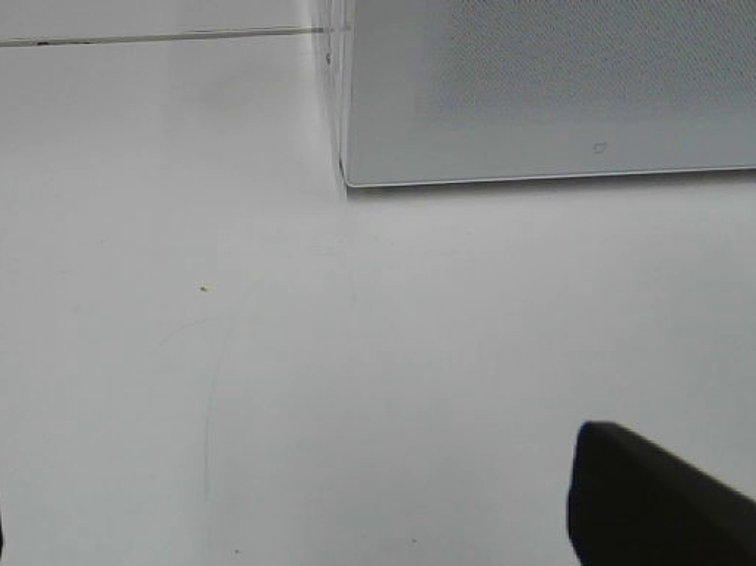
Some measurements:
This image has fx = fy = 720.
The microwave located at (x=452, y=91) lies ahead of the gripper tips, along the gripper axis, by 39.9 cm.
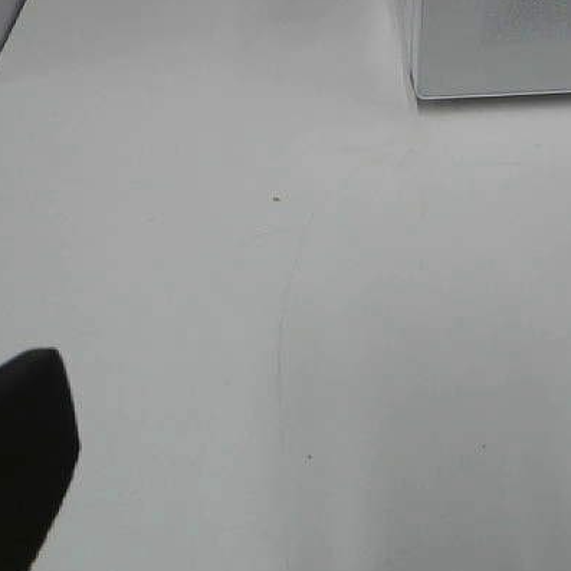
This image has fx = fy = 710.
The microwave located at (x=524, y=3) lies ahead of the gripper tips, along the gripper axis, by 39.9 cm.
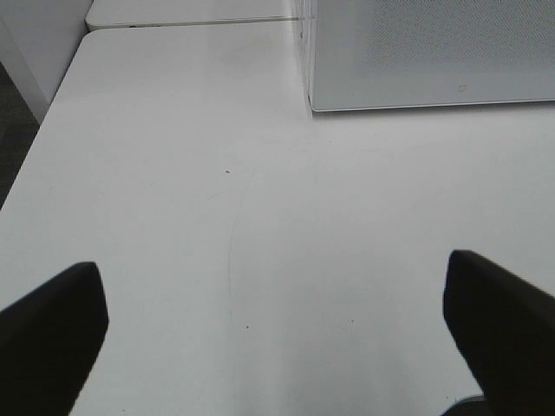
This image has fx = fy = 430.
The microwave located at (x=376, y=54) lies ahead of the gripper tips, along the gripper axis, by 39.9 cm.
